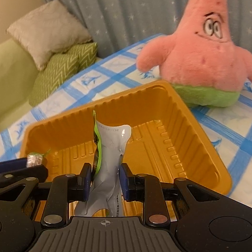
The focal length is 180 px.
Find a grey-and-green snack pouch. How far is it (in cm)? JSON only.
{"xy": [109, 147], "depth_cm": 13.3}
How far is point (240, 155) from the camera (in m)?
0.224
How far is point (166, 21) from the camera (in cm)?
60.2
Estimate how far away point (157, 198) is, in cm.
7.2
